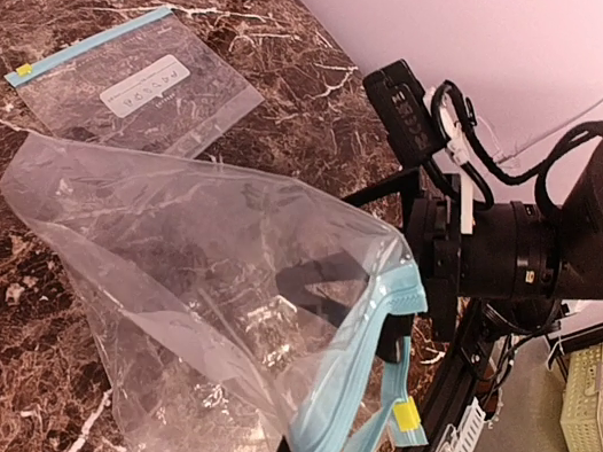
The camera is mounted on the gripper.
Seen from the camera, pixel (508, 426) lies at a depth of 500 mm.
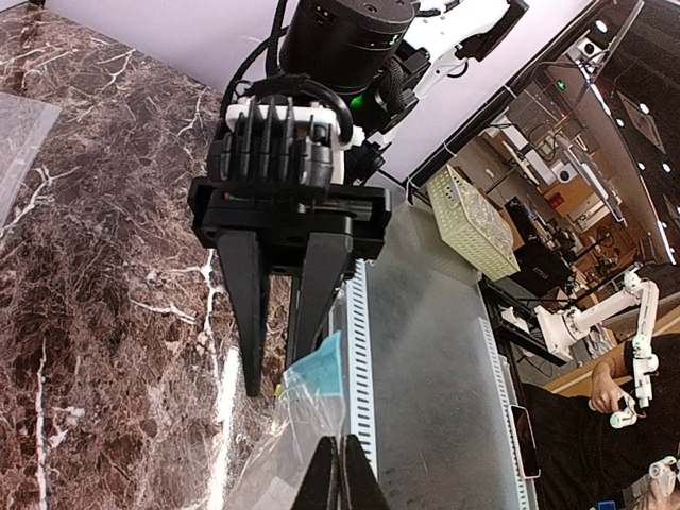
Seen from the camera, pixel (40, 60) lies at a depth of 394 mm.
